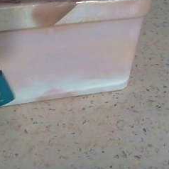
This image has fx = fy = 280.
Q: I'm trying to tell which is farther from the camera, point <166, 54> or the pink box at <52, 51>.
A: Point <166, 54>
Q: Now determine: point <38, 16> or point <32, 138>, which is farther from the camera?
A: Point <32, 138>
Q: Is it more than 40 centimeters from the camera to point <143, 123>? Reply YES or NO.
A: NO
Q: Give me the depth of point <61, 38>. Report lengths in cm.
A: 19 centimeters
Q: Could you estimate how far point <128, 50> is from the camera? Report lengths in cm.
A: 21 centimeters
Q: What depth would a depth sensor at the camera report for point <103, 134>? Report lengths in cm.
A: 21 centimeters
